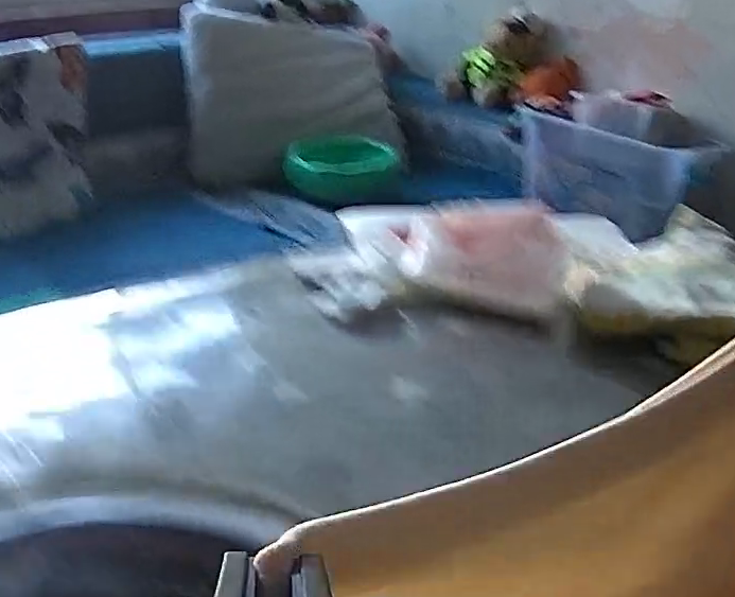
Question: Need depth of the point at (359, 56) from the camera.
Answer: It's 2.27 metres away.

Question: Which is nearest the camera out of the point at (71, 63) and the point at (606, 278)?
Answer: That would be the point at (606, 278).

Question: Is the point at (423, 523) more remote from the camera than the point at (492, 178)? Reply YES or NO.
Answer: NO.

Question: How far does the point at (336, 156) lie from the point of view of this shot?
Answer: Roughly 2.06 metres from the viewpoint.

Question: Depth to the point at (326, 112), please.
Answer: Looks like 2.16 metres.

